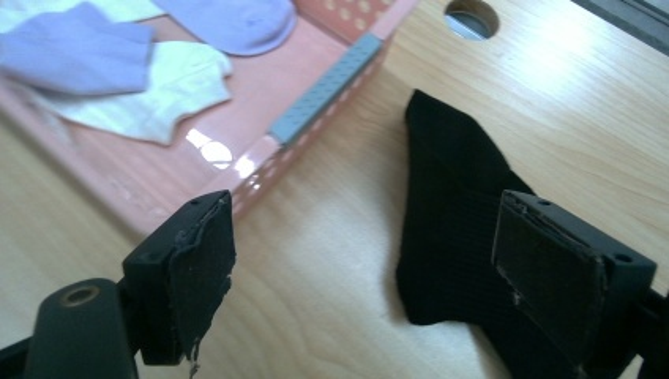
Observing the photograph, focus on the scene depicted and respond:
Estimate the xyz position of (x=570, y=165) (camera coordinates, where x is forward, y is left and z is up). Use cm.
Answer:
(25.8, -17.9, 1.8)

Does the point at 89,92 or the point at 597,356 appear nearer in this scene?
the point at 597,356

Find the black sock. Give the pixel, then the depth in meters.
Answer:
(453,206), 0.219 meters

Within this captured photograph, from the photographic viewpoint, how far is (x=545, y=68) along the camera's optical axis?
0.941 feet

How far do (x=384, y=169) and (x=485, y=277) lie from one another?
96 millimetres

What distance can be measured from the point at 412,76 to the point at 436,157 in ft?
0.278

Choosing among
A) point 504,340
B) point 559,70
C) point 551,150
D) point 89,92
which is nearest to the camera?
point 504,340

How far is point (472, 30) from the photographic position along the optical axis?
11.76 inches

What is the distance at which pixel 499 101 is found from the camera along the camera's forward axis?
0.272 meters

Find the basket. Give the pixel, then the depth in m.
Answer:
(328, 78), 0.168 m

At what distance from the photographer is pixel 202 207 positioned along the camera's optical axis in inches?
3.34

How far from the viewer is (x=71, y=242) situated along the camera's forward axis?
0.702 feet

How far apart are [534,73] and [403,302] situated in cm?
21.9

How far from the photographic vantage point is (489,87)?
27.6 cm

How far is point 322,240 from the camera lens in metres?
0.225

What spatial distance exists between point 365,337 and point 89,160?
215mm

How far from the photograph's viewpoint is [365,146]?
25.0 centimetres

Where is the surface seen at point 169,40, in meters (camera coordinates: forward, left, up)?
(0.266, 0.128, 0.116)

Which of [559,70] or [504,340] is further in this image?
[559,70]
